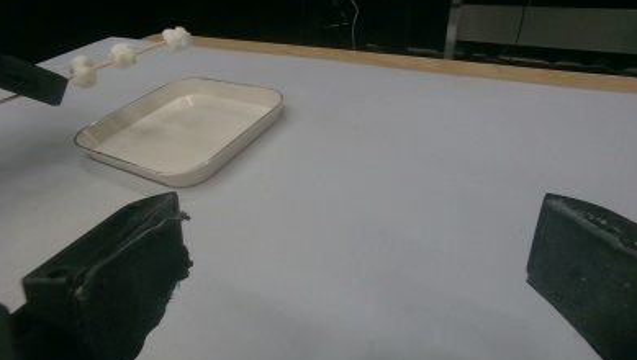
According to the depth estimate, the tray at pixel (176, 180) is 26.2 cm from the camera.
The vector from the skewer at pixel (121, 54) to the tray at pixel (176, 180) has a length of 11.5 cm.
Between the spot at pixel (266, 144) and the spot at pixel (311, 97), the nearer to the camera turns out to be the spot at pixel (266, 144).
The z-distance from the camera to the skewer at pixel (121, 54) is 28.4 cm.
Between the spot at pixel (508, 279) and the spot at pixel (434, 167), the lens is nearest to the spot at pixel (508, 279).
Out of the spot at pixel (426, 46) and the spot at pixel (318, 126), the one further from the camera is the spot at pixel (426, 46).
